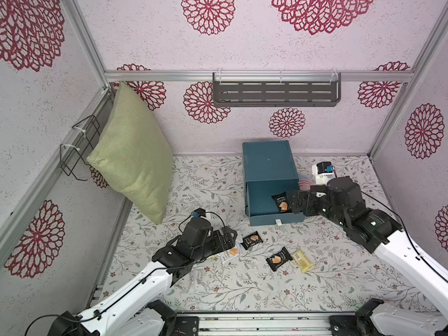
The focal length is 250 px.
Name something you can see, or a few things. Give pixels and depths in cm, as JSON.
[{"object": "black wire rack", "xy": [74, 157], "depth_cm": 77.0}, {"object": "green pillow", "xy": [140, 169], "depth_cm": 85.8}]
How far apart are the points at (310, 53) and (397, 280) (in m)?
0.870
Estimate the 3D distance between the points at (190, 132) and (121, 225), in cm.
51.1
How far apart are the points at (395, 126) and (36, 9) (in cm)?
133.9
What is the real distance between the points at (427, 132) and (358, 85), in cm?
31.4
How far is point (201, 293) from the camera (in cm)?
82.9
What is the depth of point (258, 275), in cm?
86.8
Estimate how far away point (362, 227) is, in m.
0.515
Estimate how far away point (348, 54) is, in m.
0.914
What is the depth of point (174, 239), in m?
0.643
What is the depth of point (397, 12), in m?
0.808
